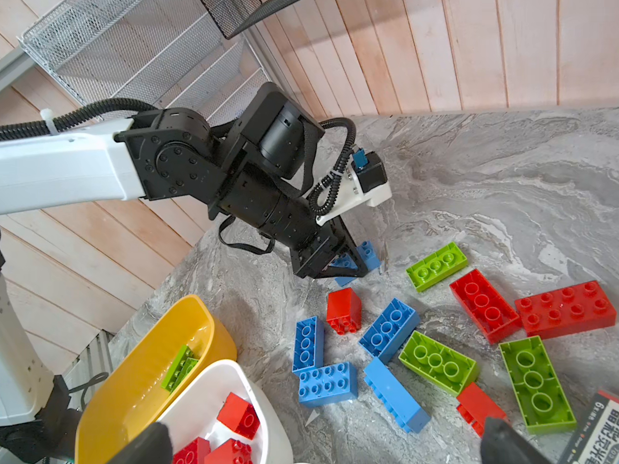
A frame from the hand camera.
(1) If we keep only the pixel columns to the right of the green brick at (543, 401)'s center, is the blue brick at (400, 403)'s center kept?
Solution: no
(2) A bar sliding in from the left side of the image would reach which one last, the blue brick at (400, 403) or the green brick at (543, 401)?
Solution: the green brick
